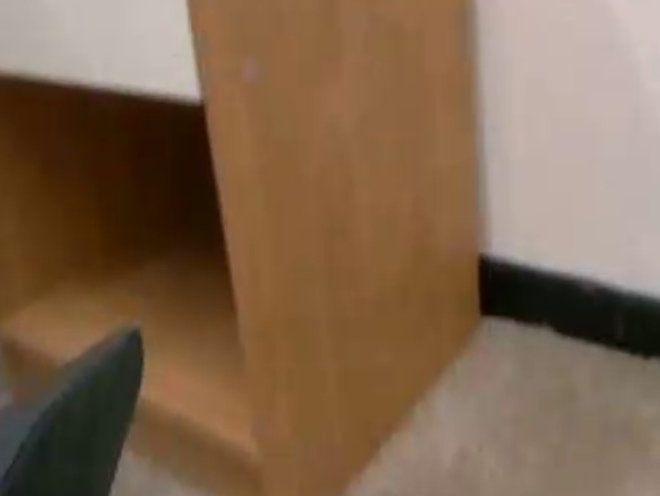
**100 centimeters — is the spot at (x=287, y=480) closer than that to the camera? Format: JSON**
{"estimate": true}

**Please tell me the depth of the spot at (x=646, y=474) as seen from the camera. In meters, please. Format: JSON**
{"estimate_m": 0.607}

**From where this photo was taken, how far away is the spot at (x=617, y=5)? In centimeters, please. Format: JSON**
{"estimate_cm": 65.0}

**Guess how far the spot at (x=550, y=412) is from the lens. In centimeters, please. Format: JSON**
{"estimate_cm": 68.5}

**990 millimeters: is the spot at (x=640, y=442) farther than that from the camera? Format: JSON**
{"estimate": false}

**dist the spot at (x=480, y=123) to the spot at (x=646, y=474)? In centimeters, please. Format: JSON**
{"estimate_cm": 29.7}

